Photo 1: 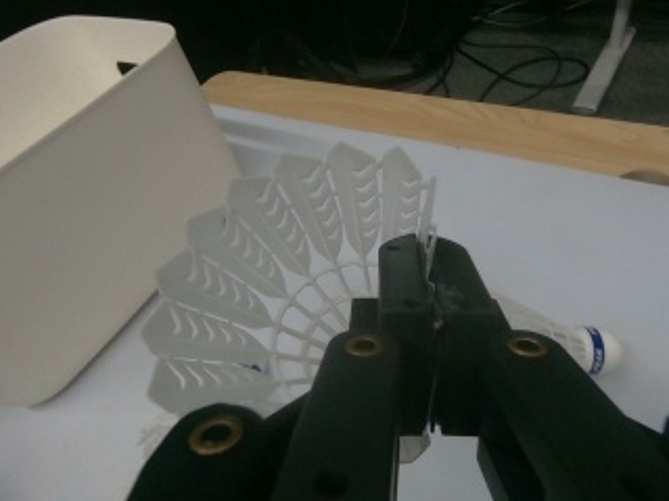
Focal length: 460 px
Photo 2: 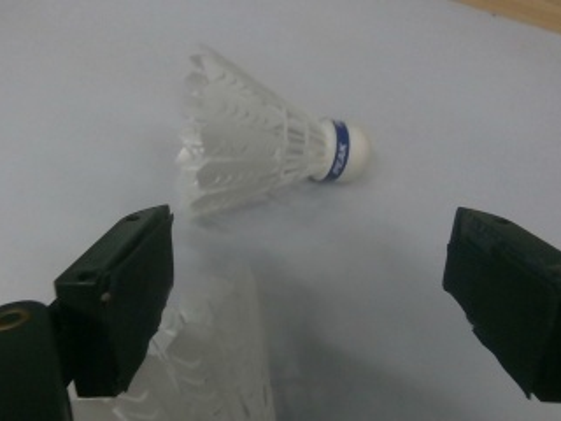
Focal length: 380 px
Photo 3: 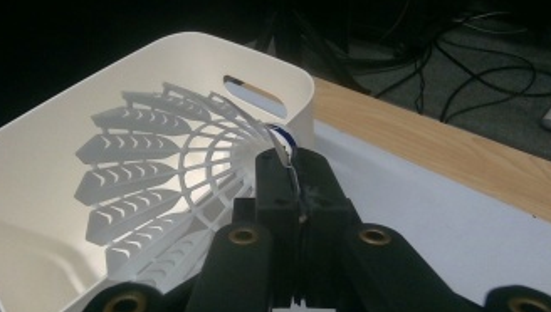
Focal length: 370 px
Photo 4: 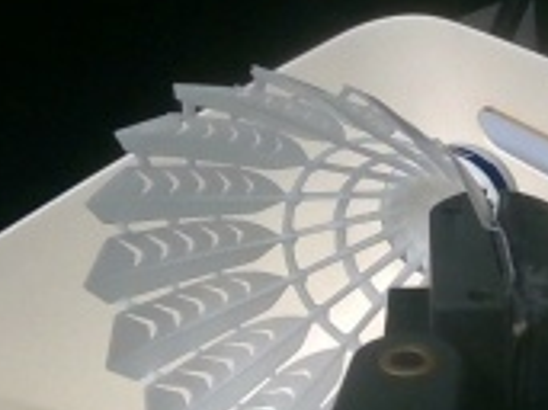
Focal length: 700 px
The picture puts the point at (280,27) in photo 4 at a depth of 130.0 centimetres.
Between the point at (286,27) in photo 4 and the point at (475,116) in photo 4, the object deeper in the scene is the point at (286,27) in photo 4.
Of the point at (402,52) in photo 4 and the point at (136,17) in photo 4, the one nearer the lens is the point at (402,52) in photo 4.
